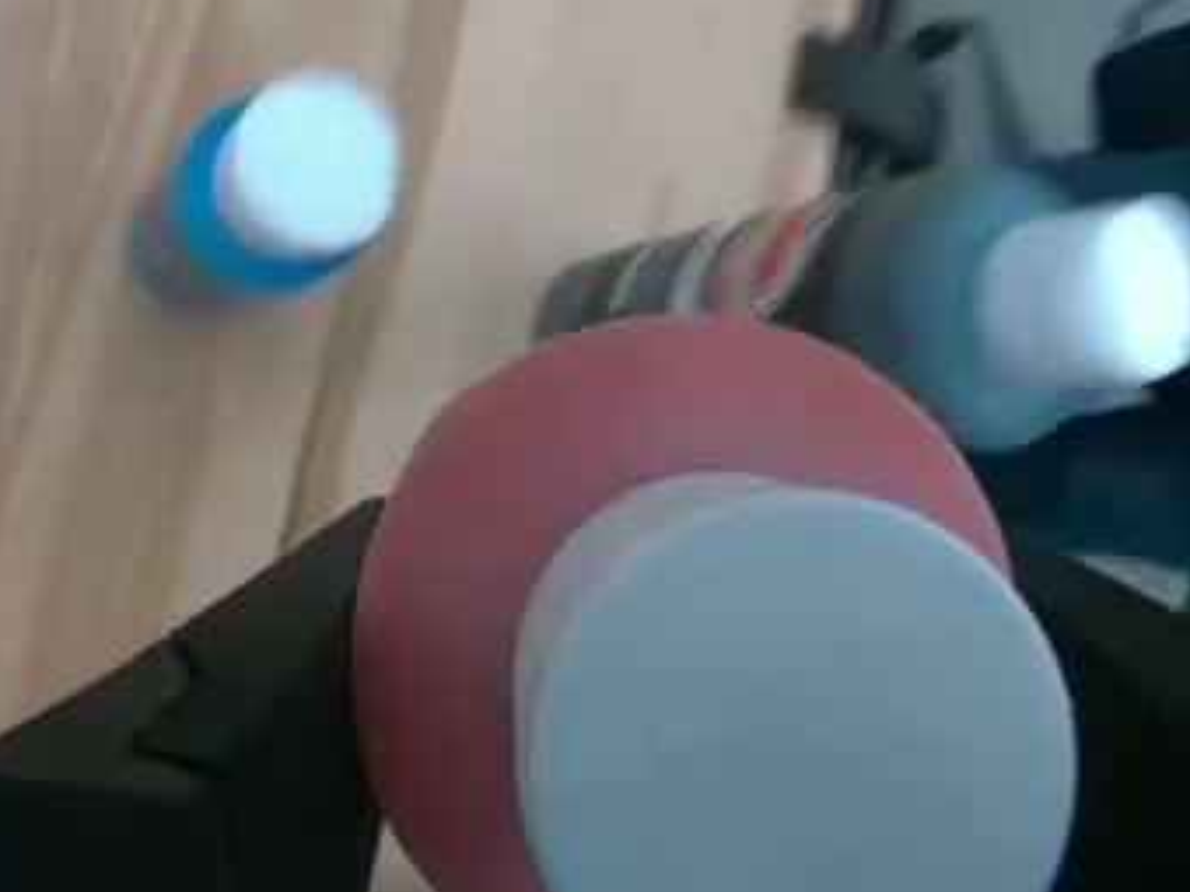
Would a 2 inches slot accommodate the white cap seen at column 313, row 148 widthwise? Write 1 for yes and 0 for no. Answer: 1
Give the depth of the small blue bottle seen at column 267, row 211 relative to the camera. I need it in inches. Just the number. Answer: 6.6
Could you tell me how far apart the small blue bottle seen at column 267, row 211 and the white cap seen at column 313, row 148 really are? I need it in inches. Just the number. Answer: 0.5
